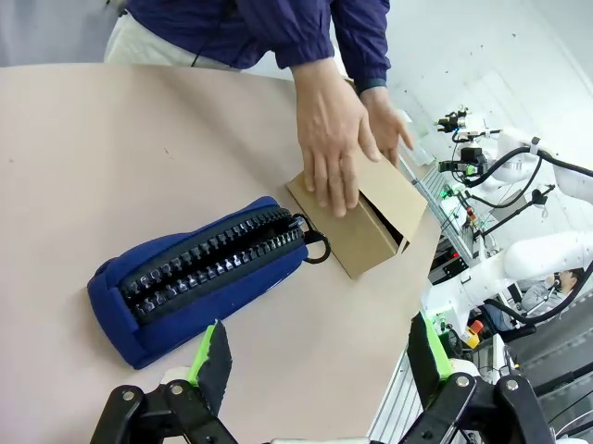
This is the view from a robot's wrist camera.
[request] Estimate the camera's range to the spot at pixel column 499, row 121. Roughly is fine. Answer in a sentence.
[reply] Looking through the camera, the spot at pixel column 499, row 121 is about 2.7 metres away.
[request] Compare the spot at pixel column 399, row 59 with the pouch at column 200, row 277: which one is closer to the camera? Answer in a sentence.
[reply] Between the spot at pixel column 399, row 59 and the pouch at column 200, row 277, the lens is nearest to the pouch at column 200, row 277.
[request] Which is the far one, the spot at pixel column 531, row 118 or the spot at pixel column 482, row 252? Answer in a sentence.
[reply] From the camera's viewpoint, the farther of the spot at pixel column 531, row 118 and the spot at pixel column 482, row 252 is the spot at pixel column 531, row 118.
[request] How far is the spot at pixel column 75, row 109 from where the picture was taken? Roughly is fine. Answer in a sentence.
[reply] The spot at pixel column 75, row 109 appears at a camera distance of 0.3 metres.
